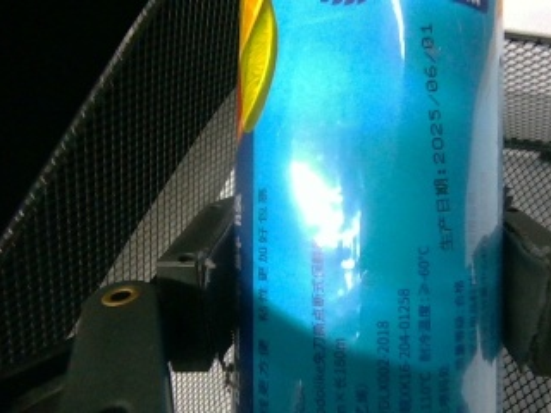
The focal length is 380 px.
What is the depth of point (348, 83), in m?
0.060
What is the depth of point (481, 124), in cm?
6.6
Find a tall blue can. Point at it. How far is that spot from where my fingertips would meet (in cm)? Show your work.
Where the fingertips would meet: pixel (349, 228), depth ≈ 11.2 cm
Tall blue can: pixel (369, 172), depth ≈ 6.2 cm
Ahead = object depth - fingertip depth = 6.2 - 11.2 = -5.0 cm
Right of the fingertips ≈ -0.1 cm
Down from the fingertips ≈ -1.2 cm
Distance = √(ahead² + right² + down²) = √((-5.0)² + (-0.1)² + (-1.2)²) = 5.1 cm
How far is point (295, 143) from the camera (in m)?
0.063
